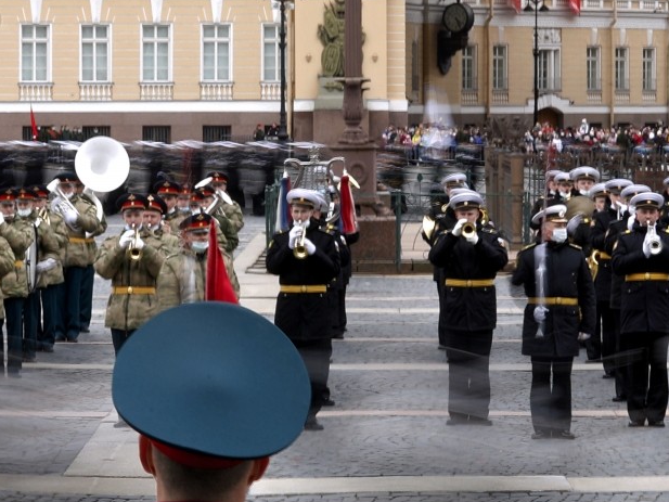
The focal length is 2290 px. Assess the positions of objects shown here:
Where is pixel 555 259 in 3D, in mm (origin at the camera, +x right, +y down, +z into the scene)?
(1745, 70, 18241)

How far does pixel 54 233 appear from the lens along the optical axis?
24.7 metres

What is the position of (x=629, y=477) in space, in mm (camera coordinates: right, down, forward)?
(1978, 1525, 15497)

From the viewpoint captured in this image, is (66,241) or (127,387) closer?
(127,387)

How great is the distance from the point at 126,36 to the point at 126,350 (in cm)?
6729

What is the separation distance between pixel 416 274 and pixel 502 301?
4707 millimetres

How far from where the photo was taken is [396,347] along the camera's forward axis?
73.9ft

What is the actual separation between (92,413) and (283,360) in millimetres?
4333

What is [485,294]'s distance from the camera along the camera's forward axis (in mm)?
18826

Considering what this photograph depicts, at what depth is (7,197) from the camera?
2530cm

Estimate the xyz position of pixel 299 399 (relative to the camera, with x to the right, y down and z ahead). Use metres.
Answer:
(-0.06, 0.26, 4.05)

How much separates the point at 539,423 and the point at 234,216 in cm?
1387

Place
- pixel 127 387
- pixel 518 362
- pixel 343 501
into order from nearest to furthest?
pixel 127 387
pixel 343 501
pixel 518 362

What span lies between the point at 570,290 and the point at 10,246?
620cm

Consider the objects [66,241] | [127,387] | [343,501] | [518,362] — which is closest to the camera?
[127,387]

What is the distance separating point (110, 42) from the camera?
7073cm

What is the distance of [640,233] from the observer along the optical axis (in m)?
18.9

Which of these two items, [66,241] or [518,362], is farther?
[66,241]

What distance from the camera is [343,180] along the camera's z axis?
2811 centimetres

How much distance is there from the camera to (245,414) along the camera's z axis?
156 inches

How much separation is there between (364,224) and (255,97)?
1512 inches

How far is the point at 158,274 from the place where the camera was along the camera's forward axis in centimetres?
1997

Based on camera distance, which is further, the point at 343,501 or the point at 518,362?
the point at 518,362
